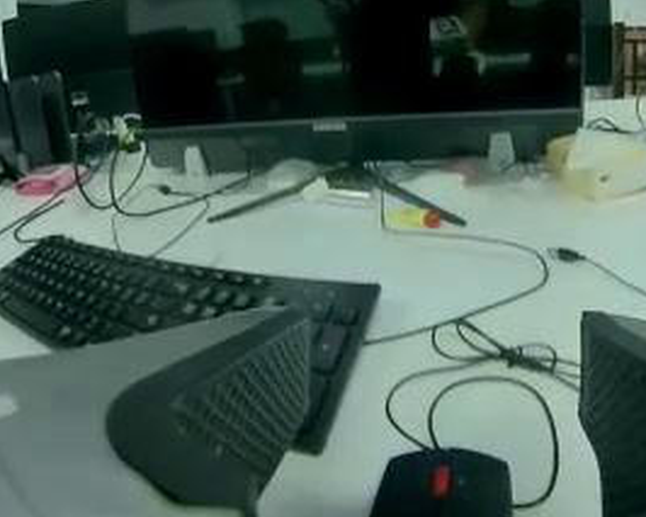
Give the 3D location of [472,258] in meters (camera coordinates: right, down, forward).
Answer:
(0.133, 0.005, 0.321)

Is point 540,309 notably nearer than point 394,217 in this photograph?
Yes

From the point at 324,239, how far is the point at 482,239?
0.550 feet

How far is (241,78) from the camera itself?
43.8 cm

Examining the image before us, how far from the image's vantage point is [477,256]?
0.323 m

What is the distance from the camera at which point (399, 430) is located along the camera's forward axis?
200 mm

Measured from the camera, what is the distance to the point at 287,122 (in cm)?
44.7

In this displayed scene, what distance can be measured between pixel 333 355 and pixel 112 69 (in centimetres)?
113.7

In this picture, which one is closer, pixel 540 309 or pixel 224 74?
pixel 540 309

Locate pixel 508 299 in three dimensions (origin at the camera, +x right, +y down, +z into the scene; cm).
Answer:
(13.7, 3.8, 26.2)

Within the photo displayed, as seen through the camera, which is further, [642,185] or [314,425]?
[642,185]

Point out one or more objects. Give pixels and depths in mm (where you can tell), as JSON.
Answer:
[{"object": "thin black mouse cable", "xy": [489, 379]}, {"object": "red scroll wheel", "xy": [440, 481]}, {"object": "black full-size keyboard", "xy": [149, 294], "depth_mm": 313}]

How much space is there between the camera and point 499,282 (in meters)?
0.284

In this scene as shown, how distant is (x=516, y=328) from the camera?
238 millimetres

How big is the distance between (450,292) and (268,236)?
22.8 cm

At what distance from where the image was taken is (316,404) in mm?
207

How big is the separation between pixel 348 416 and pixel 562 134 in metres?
0.473

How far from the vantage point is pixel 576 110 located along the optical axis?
32.0 centimetres
